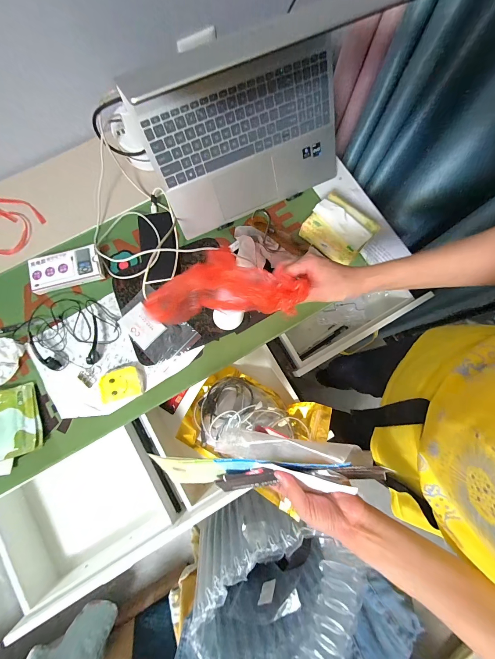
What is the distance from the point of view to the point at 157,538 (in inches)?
19.57

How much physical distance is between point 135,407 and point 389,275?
47.2 centimetres

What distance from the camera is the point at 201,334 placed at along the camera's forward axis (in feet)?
1.722

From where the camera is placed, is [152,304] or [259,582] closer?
[152,304]

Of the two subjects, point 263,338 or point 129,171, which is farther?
point 129,171

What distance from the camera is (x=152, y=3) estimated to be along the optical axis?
0.511m

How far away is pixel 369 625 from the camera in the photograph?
1.285 feet

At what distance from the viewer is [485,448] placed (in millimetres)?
213

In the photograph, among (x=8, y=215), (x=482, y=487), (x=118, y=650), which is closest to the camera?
(x=482, y=487)

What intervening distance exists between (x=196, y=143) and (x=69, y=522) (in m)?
0.819

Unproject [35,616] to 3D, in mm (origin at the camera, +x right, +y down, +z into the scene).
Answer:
(-367, 497, 465)

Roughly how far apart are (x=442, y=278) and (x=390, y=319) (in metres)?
0.242

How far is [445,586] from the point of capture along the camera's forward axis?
0.264 meters

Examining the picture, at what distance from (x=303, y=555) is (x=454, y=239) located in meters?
0.695

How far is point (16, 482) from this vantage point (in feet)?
1.568

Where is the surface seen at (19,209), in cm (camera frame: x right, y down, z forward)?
(-49.6, -26.1, 58.4)

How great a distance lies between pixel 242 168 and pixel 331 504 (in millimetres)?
568

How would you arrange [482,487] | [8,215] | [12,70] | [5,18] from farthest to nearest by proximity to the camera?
[8,215], [12,70], [5,18], [482,487]

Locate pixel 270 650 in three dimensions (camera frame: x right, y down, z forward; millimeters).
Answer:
(35, 493, 412)

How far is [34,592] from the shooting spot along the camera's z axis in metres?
0.510

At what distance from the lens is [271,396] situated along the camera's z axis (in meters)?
0.564

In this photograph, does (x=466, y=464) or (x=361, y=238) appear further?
(x=361, y=238)

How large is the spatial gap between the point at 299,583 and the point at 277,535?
0.099 meters
